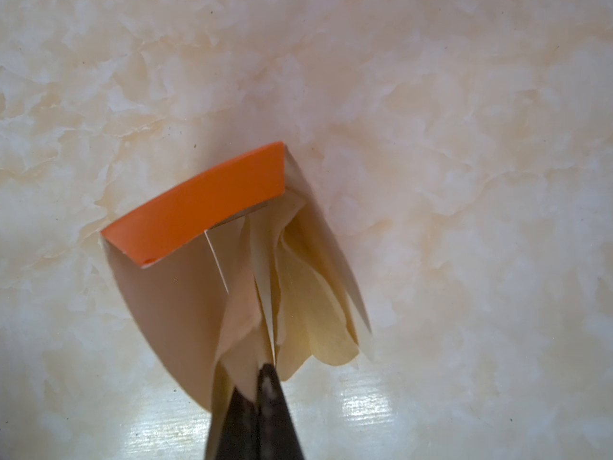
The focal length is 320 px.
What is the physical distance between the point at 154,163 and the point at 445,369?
0.707ft

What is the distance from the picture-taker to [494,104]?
0.647 feet

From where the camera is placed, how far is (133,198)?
7.35 inches

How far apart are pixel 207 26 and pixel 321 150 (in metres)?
0.10

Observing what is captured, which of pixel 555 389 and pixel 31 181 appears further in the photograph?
pixel 555 389

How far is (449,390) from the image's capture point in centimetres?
22.4

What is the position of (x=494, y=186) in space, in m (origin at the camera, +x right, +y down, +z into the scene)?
(0.107, -0.025, 0.205)

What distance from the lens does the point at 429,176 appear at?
0.658 feet

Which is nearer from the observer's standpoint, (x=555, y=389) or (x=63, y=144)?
(x=63, y=144)

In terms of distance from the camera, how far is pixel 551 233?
0.21m

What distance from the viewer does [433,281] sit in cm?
21.2

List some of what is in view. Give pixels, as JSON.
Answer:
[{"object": "orange packet", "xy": [194, 206]}, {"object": "tan coffee filter", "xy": [240, 320]}]

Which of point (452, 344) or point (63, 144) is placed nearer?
point (63, 144)

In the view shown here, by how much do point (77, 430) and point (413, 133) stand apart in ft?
0.93

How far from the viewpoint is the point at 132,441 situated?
21.2cm

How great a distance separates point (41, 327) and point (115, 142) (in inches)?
5.00

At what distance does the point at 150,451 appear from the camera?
0.21 meters

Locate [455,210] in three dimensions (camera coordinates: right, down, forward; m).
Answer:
(0.086, -0.012, 0.206)
